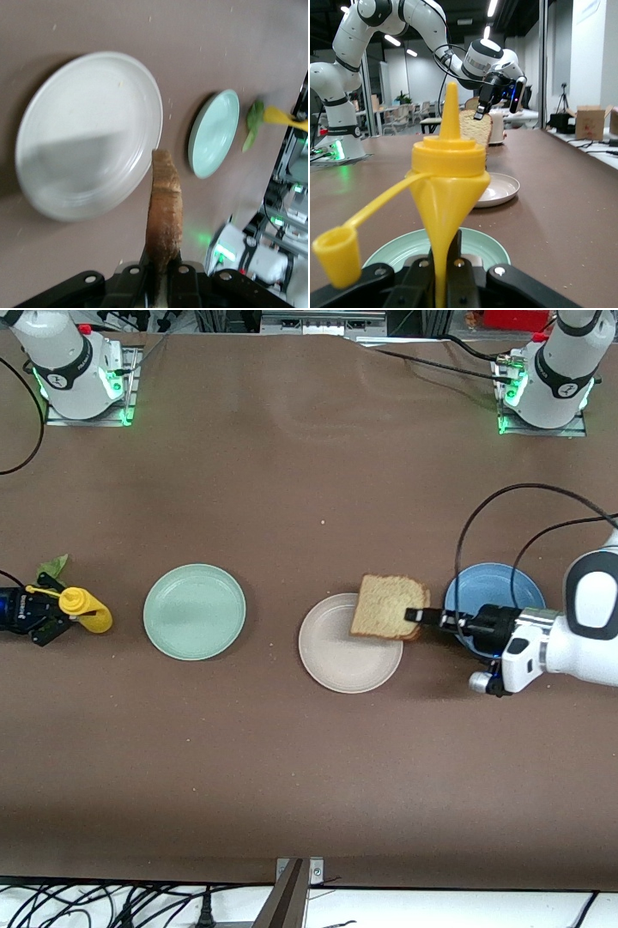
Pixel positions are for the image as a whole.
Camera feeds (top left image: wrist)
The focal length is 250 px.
[request] To grasp the bread at pixel column 164, row 215, what opening width is needed?
[reply] Around 0.7 inches across.
[request] I want to know how far the beige plate at pixel column 81, row 142 is from the camera.
[reply] Depth: 11.1 inches.
